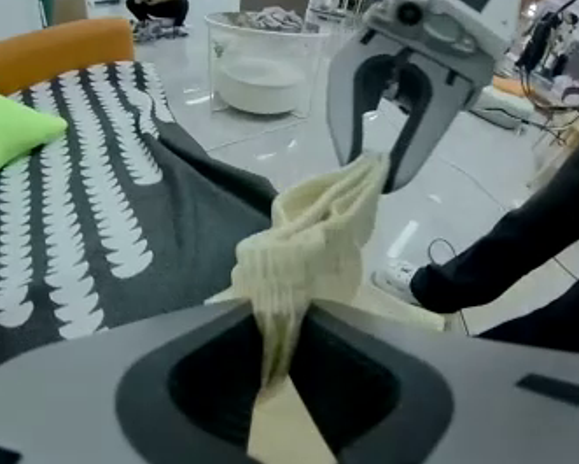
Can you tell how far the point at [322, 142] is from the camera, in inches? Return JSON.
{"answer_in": 46.2}

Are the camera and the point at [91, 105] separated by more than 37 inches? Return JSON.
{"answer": false}

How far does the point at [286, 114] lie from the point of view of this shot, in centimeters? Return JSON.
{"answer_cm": 127.5}

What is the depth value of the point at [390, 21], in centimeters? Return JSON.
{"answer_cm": 14.0}

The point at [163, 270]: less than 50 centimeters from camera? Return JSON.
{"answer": true}

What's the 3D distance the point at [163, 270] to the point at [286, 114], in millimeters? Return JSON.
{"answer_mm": 1213}

